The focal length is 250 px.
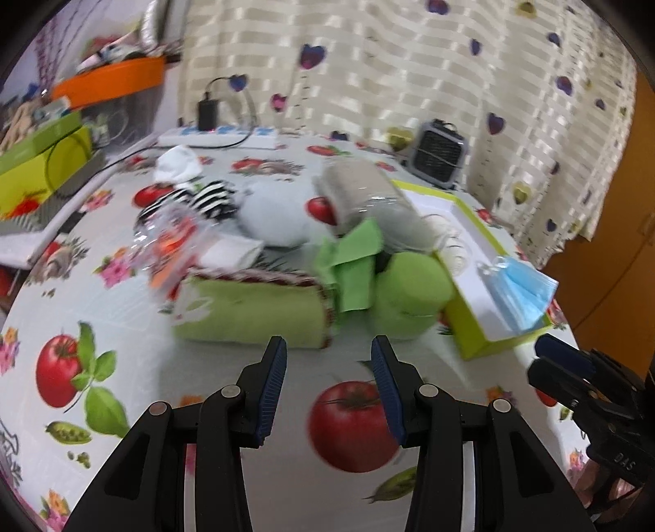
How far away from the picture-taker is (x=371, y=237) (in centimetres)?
18.8

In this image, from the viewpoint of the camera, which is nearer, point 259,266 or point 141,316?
point 141,316

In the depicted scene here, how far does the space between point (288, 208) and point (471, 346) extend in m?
0.215

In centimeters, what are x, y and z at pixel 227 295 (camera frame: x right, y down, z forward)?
(-6.7, 1.1, 16.1)

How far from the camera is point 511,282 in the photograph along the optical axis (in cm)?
24.9

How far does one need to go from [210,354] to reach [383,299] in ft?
0.425

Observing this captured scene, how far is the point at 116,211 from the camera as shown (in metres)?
0.232

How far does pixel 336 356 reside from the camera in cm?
18.0

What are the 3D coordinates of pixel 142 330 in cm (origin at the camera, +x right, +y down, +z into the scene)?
(-14.1, 4.0, 15.3)

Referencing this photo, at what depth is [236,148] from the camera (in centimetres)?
41.5

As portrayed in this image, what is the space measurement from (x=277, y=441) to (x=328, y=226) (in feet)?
0.754

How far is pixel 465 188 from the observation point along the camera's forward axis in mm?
654

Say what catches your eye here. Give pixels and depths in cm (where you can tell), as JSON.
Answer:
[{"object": "white fluffy ball", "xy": [274, 217], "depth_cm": 22.3}, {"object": "striped sock", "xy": [213, 199], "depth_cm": 20.8}, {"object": "rolled green cloth", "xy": [254, 311], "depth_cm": 16.0}, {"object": "green sponge roll", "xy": [409, 295], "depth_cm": 15.8}, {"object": "clear-wrapped grey roll", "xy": [369, 197]}]

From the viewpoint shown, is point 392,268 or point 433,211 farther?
point 433,211

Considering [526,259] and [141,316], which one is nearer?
[141,316]

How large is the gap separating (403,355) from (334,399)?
70 mm

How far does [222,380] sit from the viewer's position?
0.485ft

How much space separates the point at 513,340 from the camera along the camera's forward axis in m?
0.193
